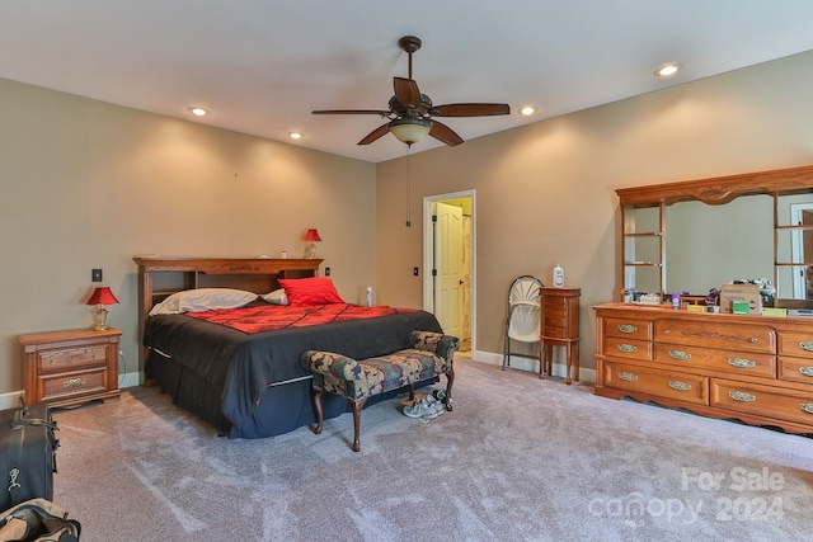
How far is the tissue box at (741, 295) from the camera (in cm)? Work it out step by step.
Edge pixels: (719, 300), (762, 300)
Actual span ≈ 31.8 cm
Span in the image = 762 - 719 = 43 px
Focal length ≈ 410 px
Distance from the camera = focal length * actual span / span in the image = 410 * 31.8 / 43 = 303.2 cm
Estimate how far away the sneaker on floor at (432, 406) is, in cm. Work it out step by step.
Edge pixels: (430, 396), (430, 419)
Actual span ≈ 18.6 cm
Span in the image = 419 - 396 = 23 px
Distance from the camera = focal length * actual span / span in the image = 410 * 18.6 / 23 = 331.6 cm
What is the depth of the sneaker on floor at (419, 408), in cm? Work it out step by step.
Edge pixels: (402, 410), (436, 408)
Actual span ≈ 26.1 cm
Span in the image = sqrt((436 - 402)^2 + (410 - 408)^2) = 34 px
Distance from the camera = focal length * actual span / span in the image = 410 * 26.1 / 34 = 314.7 cm
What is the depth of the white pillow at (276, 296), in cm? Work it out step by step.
Edge pixels: (261, 296), (287, 296)
Actual span ≈ 28.8 cm
Span in the image = 287 - 261 = 26 px
Distance from the camera = focal length * actual span / span in the image = 410 * 28.8 / 26 = 454.2 cm
